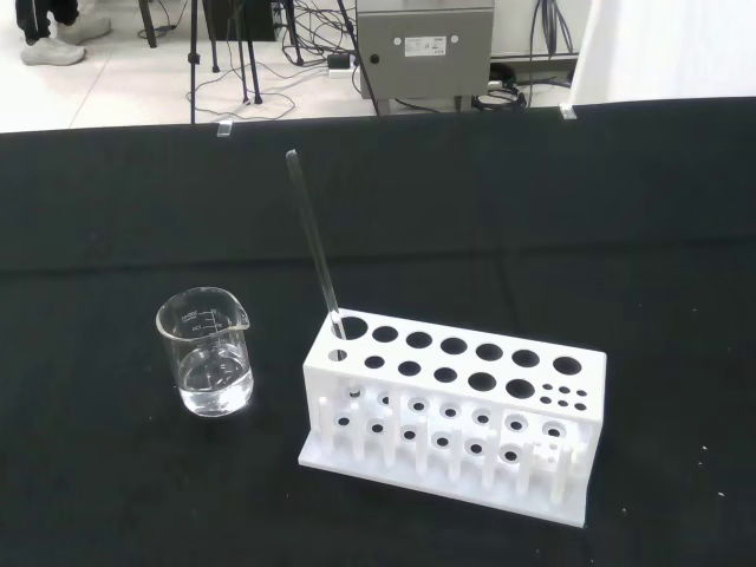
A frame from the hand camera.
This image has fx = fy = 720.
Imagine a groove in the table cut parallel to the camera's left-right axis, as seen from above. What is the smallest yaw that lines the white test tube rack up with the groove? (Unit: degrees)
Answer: About 15°.
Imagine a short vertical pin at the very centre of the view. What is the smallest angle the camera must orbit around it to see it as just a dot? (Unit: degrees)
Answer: About 50°.
